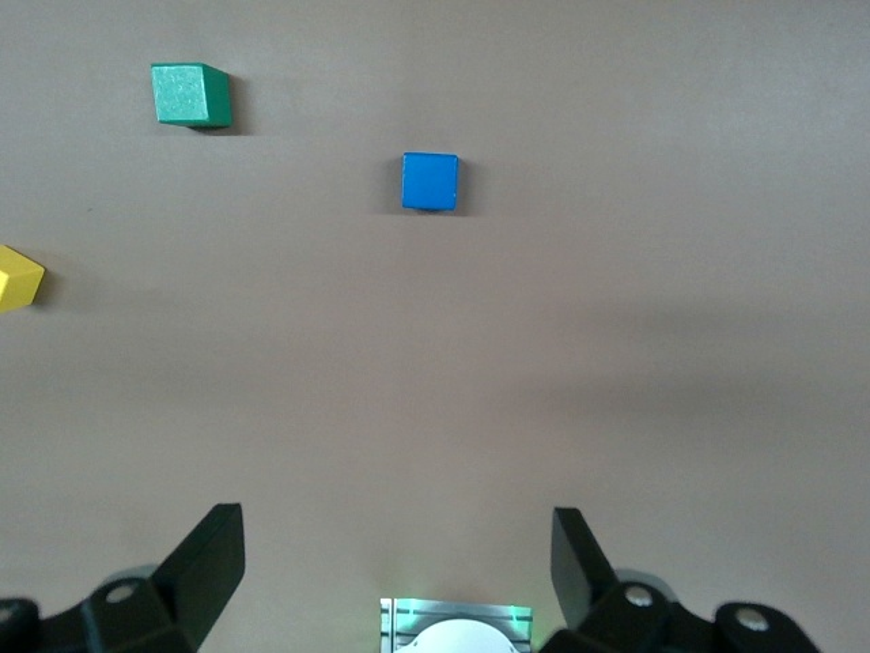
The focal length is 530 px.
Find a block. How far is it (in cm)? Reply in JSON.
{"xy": [192, 91], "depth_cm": 46.9}
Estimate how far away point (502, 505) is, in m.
0.62
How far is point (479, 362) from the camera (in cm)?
57.6
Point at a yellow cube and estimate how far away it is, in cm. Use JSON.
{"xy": [19, 272], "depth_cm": 53.1}
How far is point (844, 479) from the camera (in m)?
0.60
